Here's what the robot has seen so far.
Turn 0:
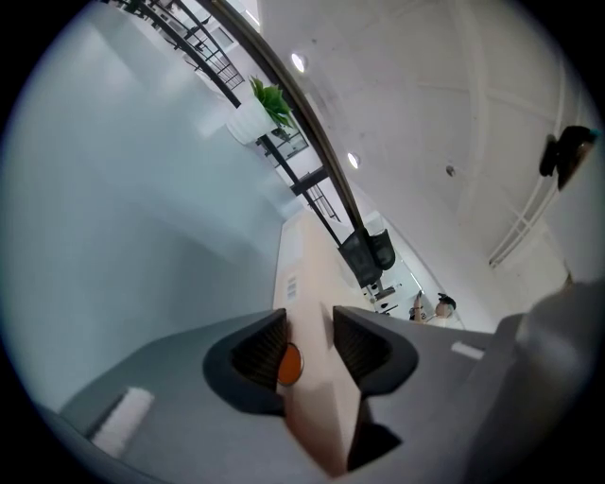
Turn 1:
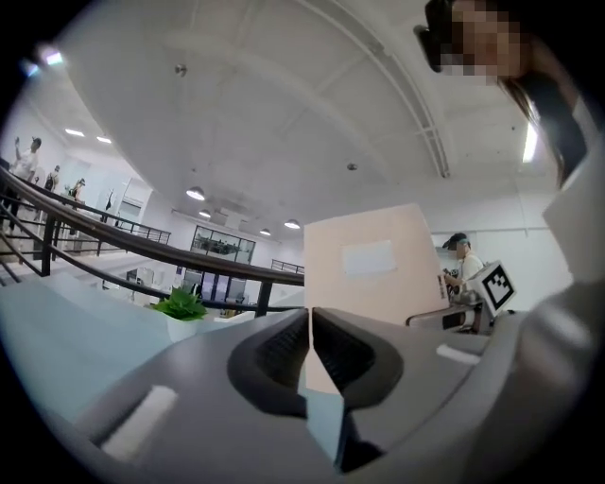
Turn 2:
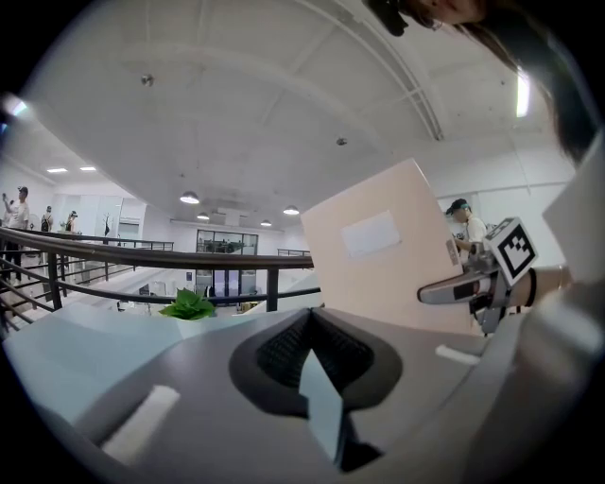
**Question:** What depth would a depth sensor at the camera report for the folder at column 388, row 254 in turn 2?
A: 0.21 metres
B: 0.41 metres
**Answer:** A

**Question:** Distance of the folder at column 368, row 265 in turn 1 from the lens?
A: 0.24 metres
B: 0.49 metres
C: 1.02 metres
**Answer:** A

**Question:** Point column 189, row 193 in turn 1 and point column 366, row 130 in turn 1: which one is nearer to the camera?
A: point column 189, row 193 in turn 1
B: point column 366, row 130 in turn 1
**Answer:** B

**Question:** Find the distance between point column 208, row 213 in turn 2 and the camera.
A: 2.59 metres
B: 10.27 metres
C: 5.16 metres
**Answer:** C

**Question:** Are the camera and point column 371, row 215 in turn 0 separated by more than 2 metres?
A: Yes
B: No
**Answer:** A

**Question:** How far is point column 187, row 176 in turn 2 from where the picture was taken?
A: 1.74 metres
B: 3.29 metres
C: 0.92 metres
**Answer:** B

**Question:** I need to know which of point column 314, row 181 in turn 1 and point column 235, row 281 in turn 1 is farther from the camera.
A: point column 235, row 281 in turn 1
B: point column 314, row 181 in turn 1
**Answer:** A

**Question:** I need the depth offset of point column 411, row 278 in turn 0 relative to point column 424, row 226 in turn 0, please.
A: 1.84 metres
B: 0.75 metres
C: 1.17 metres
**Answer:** C

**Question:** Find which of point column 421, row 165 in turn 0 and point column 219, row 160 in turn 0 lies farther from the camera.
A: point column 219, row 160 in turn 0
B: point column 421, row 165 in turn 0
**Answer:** B

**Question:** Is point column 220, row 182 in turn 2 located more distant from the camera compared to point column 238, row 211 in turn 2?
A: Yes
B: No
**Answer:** B

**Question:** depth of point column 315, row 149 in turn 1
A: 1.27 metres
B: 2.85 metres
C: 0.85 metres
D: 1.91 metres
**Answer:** B

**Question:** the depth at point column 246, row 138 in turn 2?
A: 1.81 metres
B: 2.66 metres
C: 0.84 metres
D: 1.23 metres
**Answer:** B

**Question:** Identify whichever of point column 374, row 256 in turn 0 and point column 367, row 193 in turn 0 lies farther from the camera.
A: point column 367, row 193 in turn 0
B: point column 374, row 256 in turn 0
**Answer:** A

